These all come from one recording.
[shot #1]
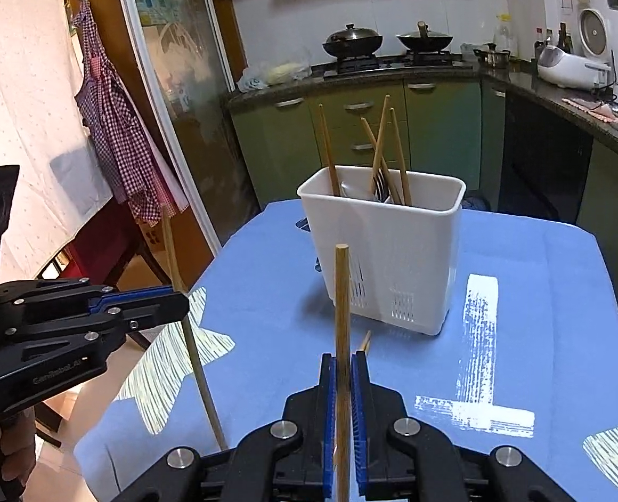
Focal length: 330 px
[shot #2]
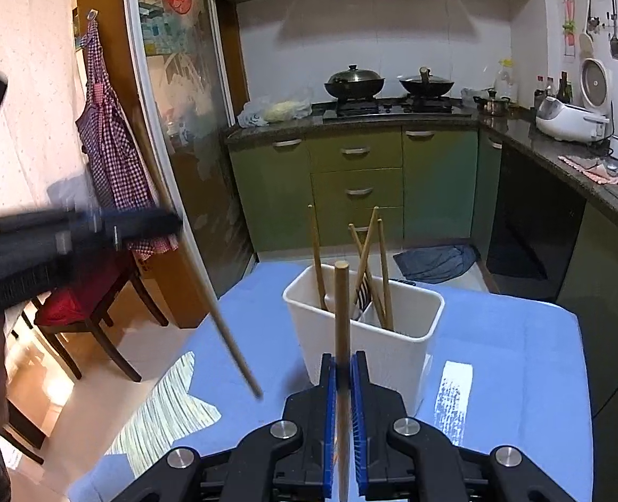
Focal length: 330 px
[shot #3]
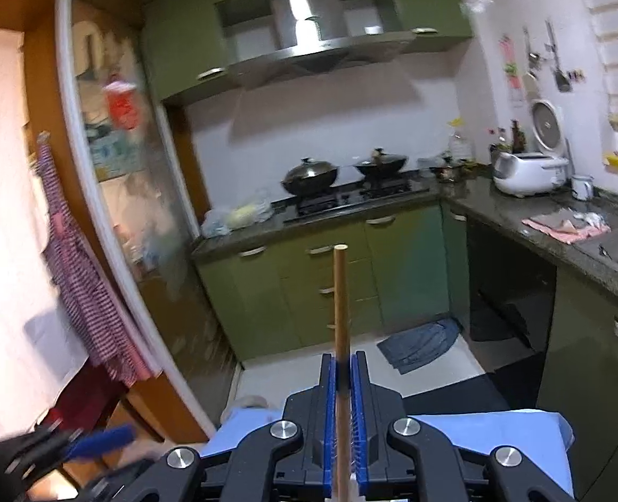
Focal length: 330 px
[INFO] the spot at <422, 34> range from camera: 1383 mm.
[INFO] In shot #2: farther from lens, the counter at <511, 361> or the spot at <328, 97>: The spot at <328, 97>.
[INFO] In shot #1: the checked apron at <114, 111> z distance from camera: 969 mm.
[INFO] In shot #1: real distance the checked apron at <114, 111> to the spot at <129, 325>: 1166 mm.
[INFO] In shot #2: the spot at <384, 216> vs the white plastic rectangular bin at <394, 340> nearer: The white plastic rectangular bin at <394, 340>.
